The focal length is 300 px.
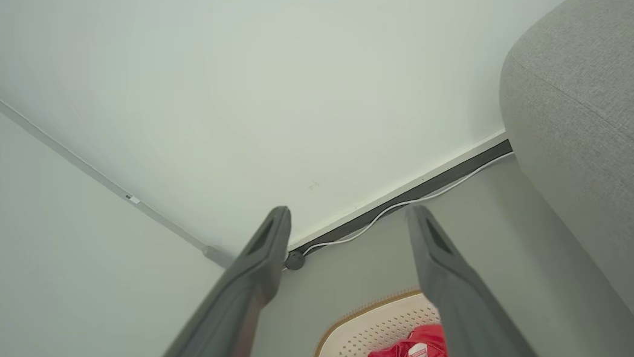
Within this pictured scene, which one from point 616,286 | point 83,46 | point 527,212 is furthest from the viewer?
point 83,46

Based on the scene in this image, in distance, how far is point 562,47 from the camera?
299 millimetres

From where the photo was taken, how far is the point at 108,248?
687mm

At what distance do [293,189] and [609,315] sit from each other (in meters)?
0.627

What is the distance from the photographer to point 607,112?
22.5cm

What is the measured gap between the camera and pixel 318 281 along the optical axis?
2.531 ft

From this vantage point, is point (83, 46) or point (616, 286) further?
point (83, 46)

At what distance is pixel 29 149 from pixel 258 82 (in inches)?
20.87

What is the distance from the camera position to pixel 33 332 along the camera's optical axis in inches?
20.23

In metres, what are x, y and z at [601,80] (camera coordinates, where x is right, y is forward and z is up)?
(0.249, 0.239, 0.087)

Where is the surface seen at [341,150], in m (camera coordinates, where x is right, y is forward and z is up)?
(0.058, 0.689, 0.064)

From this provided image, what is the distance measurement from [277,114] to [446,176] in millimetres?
413

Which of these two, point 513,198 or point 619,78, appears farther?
point 513,198

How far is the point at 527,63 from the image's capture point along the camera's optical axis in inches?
13.53

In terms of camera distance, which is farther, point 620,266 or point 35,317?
point 35,317

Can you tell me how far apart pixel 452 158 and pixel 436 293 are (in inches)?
25.65

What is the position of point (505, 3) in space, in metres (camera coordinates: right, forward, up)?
(0.325, 0.492, 0.302)

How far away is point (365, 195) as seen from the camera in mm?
756

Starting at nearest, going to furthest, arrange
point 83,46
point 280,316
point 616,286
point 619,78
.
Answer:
point 619,78 < point 616,286 < point 83,46 < point 280,316

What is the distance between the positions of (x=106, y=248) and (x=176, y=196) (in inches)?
7.49

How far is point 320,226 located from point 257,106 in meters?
0.365

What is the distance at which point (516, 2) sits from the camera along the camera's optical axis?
0.489 m

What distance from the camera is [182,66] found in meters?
0.608
